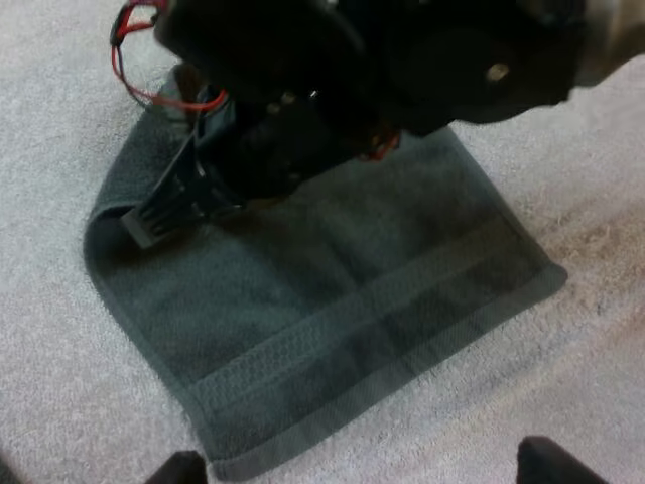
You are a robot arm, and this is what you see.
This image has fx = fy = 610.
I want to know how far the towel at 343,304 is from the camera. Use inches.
Depth: 15.0 inches.

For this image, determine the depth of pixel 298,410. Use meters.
I'd estimate 0.353 meters.

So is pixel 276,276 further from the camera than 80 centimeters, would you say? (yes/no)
no

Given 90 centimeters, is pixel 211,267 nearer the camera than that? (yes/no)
yes

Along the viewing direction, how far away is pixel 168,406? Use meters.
Depth: 0.343 meters.

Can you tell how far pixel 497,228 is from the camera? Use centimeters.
The depth is 42.6 centimeters.

